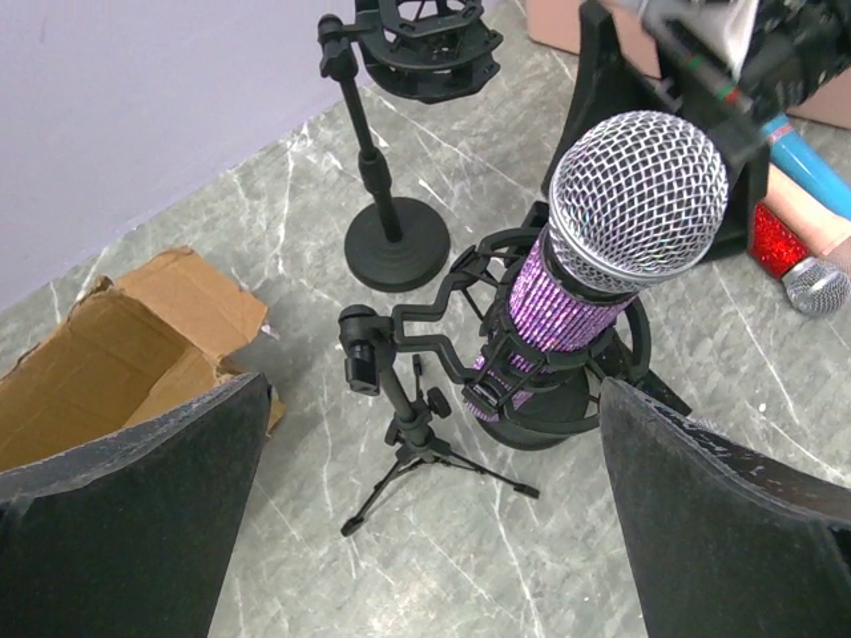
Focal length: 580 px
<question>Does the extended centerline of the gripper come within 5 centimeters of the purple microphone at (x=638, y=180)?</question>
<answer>no</answer>
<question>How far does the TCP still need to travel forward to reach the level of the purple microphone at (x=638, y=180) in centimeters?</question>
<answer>Around 4.9 centimeters to go.</answer>
